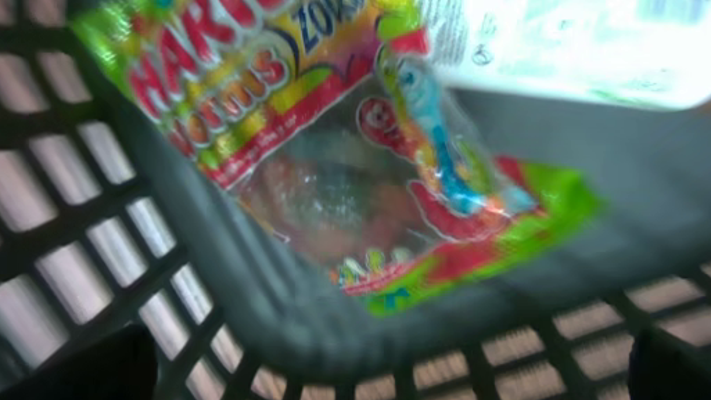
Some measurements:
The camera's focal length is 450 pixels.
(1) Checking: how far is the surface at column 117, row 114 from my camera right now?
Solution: Somewhere near 0.21 metres.
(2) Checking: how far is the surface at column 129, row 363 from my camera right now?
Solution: Somewhere near 0.09 metres.
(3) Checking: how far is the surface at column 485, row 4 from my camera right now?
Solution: Somewhere near 0.16 metres.
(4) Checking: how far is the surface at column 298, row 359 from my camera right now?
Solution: Somewhere near 0.24 metres.
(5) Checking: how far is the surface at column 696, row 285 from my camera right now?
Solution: Somewhere near 0.19 metres.
